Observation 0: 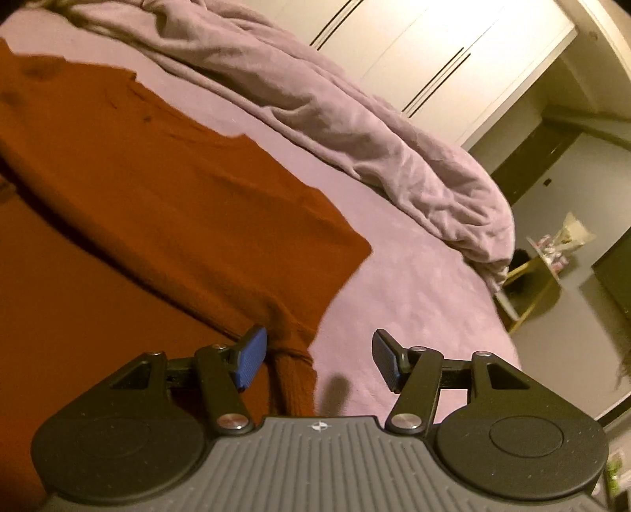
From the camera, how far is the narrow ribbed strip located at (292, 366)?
0.143 m or so.
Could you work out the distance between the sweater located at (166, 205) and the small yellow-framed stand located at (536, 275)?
Around 2.283 m.
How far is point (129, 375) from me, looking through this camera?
Maybe 0.070 m.
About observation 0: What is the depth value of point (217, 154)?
0.248 m, roughly.
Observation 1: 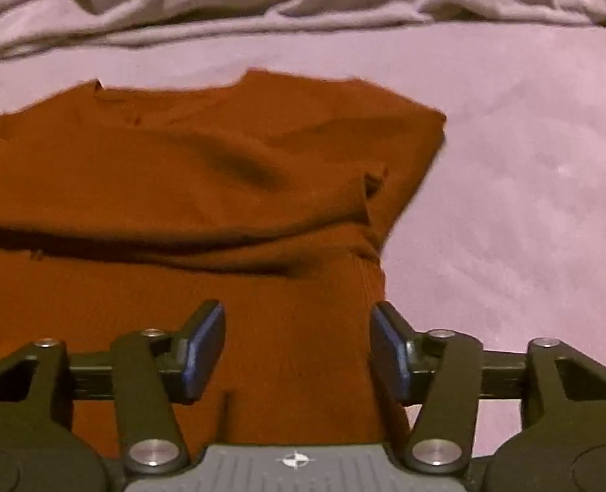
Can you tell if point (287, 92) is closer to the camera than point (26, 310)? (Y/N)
N.
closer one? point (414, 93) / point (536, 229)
Point (536, 229), it seems.
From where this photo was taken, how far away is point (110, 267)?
0.260 m or so.
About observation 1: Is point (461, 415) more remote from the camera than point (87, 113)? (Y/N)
N.
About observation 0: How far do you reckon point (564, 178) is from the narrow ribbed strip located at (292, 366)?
About 3.107 m, straight-line.
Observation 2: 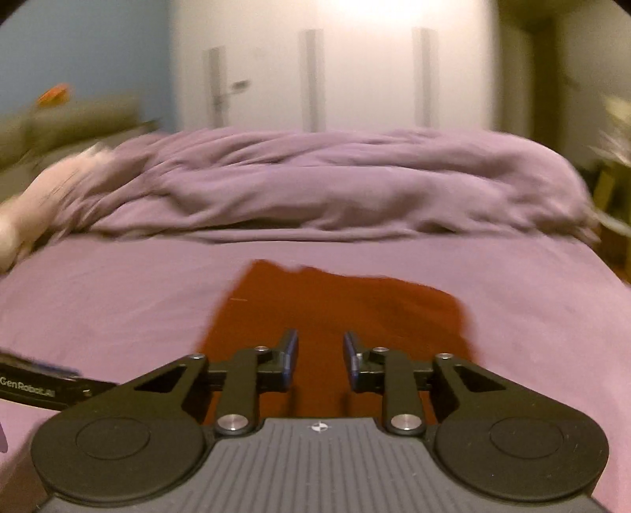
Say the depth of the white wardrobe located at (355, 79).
About 1.730 m.
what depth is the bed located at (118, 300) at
Its depth is about 0.368 m.
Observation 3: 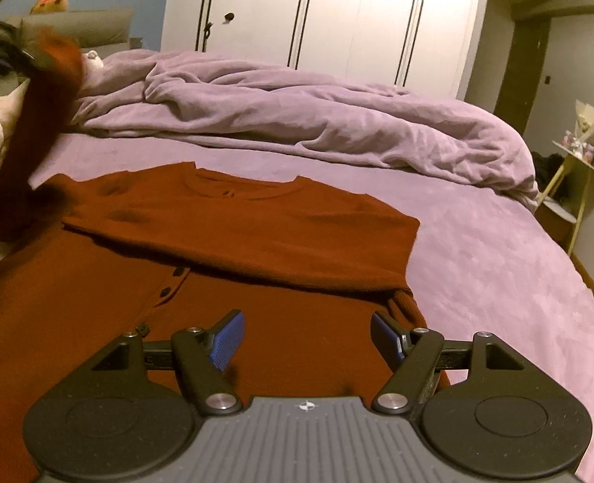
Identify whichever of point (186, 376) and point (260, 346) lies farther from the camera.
Point (260, 346) is the more distant one.
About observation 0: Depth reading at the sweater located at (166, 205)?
Somewhere near 0.161 m.
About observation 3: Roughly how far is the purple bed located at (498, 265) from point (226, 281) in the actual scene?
Somewhere around 0.351 m.
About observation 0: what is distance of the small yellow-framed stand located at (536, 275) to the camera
1.714 m from the camera.
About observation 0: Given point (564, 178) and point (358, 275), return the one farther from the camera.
The farther one is point (564, 178).
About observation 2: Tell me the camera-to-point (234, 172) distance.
Estimated at 0.593 m.
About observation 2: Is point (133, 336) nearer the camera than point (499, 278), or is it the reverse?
Point (133, 336) is nearer.
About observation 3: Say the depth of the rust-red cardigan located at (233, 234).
The camera is 0.306 m from the rust-red cardigan located at (233, 234).
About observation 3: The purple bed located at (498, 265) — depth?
0.332 m.
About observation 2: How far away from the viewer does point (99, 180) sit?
It's 0.622 m away.
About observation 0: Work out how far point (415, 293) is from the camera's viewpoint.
Roughly 0.314 m from the viewpoint.
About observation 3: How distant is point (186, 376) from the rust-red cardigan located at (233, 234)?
Straight line: 0.248 m.
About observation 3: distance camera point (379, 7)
1.497 m or so.
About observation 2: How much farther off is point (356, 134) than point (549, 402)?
Looks like 0.851 m.
